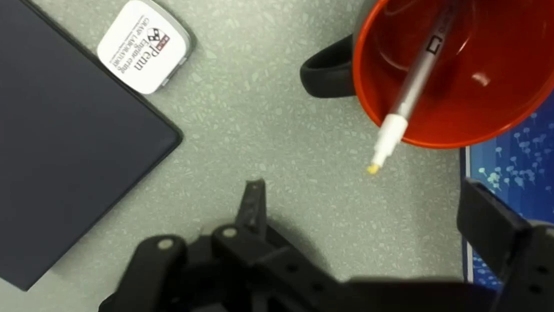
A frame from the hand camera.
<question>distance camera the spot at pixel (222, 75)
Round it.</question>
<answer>27 cm</answer>
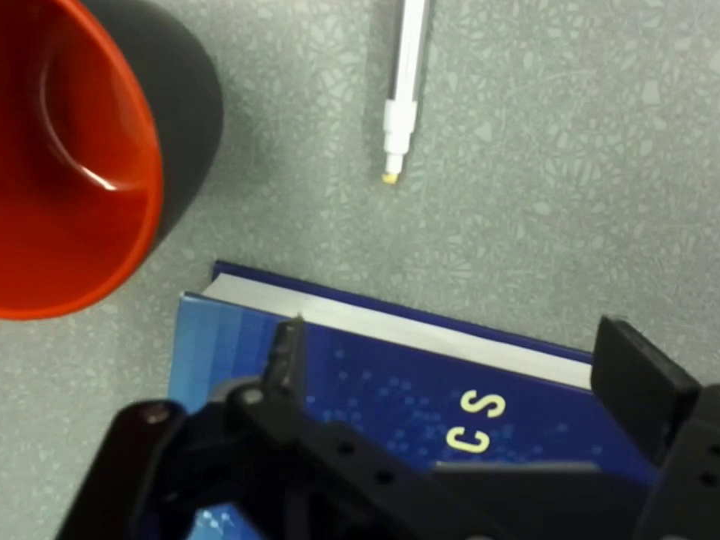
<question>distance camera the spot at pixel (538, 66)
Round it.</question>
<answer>19 cm</answer>
